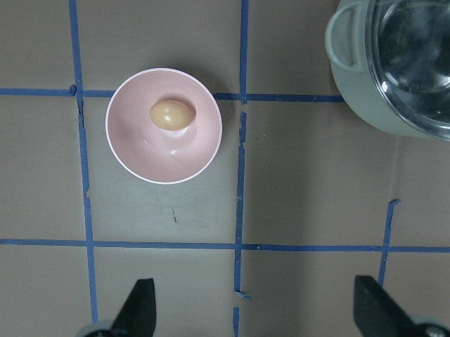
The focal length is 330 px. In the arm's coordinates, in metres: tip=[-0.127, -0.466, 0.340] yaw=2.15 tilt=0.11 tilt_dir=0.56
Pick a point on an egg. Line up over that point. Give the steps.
Egg: pixel (170, 114)
Going straight down, the gripper lands at: (235, 160)
Error right in the picture ≈ -0.090 m
Error up in the picture ≈ 0.071 m
Picture right, in the arm's axes = (cos(yaw), sin(yaw)) = (cos(2.15), sin(2.15)) = (-0.547, 0.837)
Picture up, in the arm's axes = (-sin(yaw), cos(yaw)) = (-0.837, -0.547)
Move = error right × picture right + error up × picture up = -0.090 × (-0.547, 0.837) + 0.071 × (-0.837, -0.547) = (-0.010, -0.114) m
New position = tip + move = (-0.127, -0.466) + (-0.010, -0.114) = (-0.137, -0.580) m
Distance to move = √((-0.010)² + (-0.114)²) = 0.114 m
Lined up before the move (within 0.02 m)? 0.114 ≥ 0.02, so no
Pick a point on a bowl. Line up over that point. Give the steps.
Bowl: pixel (137, 150)
Going straight down, the gripper lands at: (235, 160)
Error right in the picture ≈ -0.141 m
Error up in the picture ≈ 0.020 m
Picture right, in the arm's axes = (cos(yaw), sin(yaw)) = (cos(2.15), sin(2.15)) = (-0.547, 0.837)
Picture up, in the arm's axes = (-sin(yaw), cos(yaw)) = (-0.837, -0.547)
Move = error right × picture right + error up × picture up = -0.141 × (-0.547, 0.837) + 0.020 × (-0.837, -0.547) = (0.060, -0.129) m
New position = tip + move = (-0.127, -0.466) + (0.060, -0.129) = (-0.067, -0.595) m
Distance to move = √(0.060² + (-0.129)²) = 0.142 m
Lined up before the move (within 0.02 m)? 0.142 ≥ 0.02, so no
